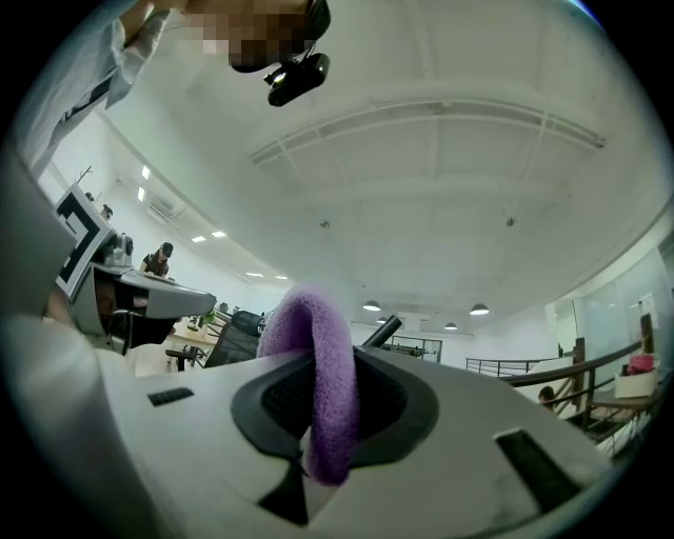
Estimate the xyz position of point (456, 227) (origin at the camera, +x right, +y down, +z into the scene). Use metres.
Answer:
(2.440, -0.784, 2.800)

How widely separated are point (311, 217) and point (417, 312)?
19.056 feet

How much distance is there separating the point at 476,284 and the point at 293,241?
5.495 m

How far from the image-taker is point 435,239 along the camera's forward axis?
3232 mm

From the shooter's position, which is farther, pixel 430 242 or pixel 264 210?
pixel 430 242

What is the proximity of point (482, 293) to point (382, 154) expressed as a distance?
5.452 m

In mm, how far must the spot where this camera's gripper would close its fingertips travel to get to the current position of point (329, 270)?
4636

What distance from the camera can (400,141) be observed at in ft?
5.930

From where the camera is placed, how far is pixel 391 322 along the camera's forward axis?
0.461 meters

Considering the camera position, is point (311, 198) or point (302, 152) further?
point (311, 198)

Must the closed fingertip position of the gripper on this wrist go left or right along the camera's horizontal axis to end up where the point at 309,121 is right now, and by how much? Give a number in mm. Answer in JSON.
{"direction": "left", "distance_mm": 363}

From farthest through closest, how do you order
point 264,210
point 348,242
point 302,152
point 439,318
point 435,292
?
point 439,318, point 435,292, point 348,242, point 264,210, point 302,152

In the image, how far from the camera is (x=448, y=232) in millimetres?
2952

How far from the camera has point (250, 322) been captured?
1.161 m

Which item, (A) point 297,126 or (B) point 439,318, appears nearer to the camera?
(A) point 297,126

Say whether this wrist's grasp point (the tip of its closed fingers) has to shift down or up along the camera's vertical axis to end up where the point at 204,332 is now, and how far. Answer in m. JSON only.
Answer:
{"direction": "down", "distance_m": 0.617}

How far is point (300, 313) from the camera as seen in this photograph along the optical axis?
10.2 cm

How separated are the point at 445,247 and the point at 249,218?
4224 mm

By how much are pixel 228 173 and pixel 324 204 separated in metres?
1.857

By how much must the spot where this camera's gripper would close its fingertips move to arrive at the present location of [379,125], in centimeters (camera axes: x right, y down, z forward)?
(50.2, -173.3, 140.2)

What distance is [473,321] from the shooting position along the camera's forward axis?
5.227 meters

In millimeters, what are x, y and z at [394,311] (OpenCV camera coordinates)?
(2470, 1997, 6650)

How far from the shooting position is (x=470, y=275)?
3.805 m

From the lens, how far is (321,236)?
4115mm

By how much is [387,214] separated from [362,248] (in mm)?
1310

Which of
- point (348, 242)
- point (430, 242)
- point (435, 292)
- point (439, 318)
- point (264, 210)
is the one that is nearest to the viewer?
point (264, 210)

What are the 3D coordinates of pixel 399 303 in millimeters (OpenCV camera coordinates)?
(2691, 1665, 6623)
